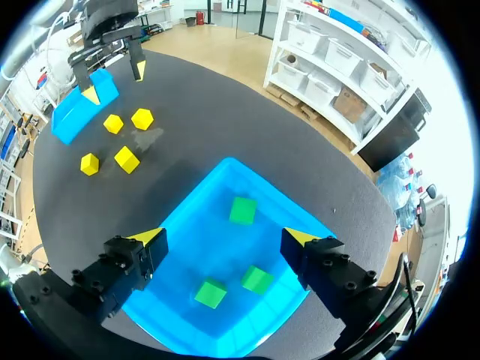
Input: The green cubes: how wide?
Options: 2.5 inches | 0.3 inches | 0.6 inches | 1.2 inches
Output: 1.2 inches
